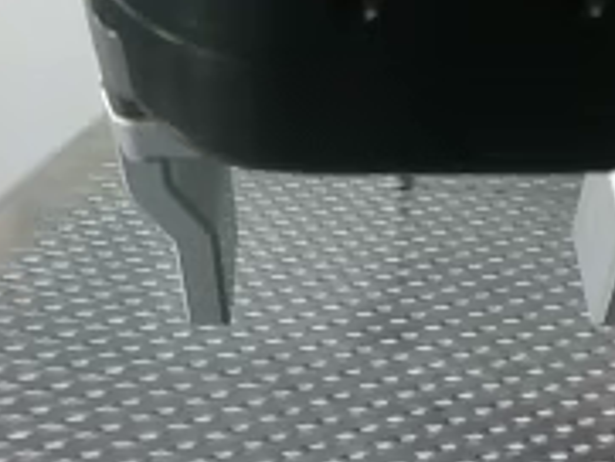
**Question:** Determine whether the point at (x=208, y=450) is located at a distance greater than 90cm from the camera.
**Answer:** Nope

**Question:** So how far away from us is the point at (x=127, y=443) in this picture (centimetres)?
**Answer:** 49.8

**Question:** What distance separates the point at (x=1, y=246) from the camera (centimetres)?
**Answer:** 65.2

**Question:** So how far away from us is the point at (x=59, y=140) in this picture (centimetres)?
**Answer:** 160.8

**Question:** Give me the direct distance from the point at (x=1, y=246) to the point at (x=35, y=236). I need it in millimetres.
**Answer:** 22

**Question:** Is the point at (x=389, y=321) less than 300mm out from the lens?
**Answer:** Nope

